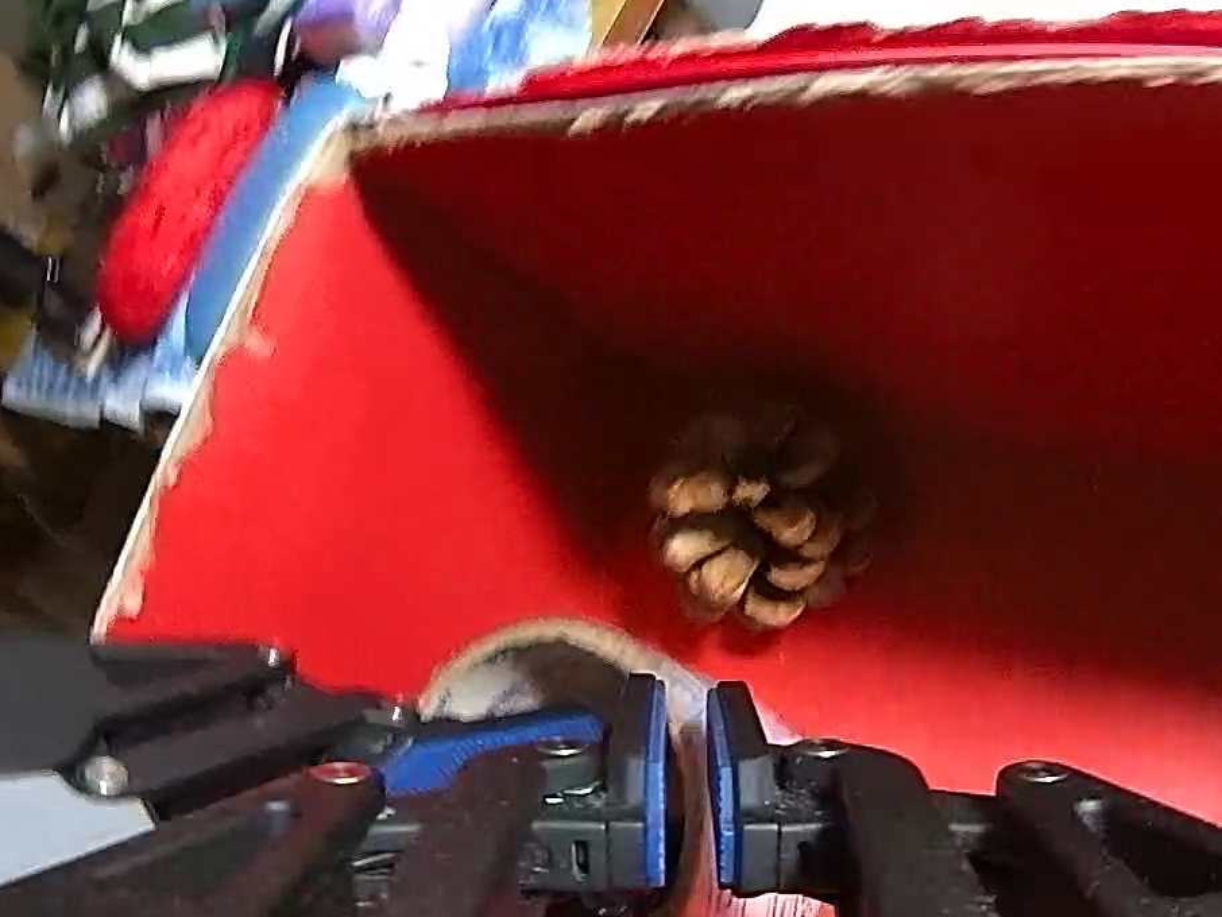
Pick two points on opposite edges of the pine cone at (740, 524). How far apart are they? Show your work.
Real size ≈ 4.7 cm
Endpoints: (665, 570), (846, 460)
Size in the image = √((846 − 665)² + (570 − 460)²) = 212 px
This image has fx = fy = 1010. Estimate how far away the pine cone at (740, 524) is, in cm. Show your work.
Distance = focal length × real size ÷ size in the image = 1010 × 4.7 ÷ 212 = 22.4 cm
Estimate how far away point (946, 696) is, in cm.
21.5
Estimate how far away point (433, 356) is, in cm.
22.6
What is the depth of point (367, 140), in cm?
18.9
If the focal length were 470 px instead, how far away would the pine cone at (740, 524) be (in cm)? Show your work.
Distance = focal length × real size ÷ size in the image = 470 × 4.7 ÷ 212 = 10.4 cm
